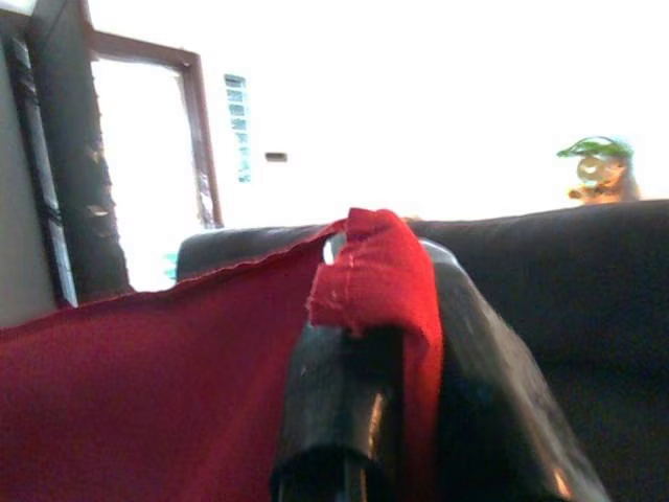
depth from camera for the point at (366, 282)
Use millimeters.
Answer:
about 60 millimeters
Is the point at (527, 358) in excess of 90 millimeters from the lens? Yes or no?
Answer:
no
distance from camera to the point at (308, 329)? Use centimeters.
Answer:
about 6.3 centimeters
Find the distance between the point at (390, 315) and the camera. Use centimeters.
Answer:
about 5.7 centimeters
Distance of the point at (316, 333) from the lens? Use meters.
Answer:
about 0.061 meters
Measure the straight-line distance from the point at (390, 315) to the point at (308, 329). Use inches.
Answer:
about 0.5 inches
